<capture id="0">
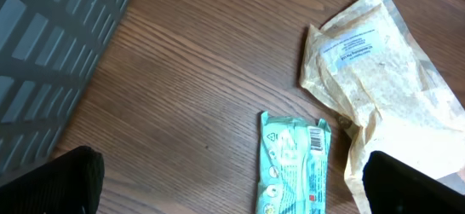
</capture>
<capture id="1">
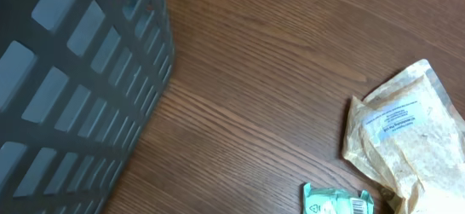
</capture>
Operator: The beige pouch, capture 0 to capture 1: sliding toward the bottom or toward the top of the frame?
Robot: toward the bottom
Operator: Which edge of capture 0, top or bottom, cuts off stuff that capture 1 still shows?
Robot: top
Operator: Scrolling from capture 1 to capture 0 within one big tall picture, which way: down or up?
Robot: down
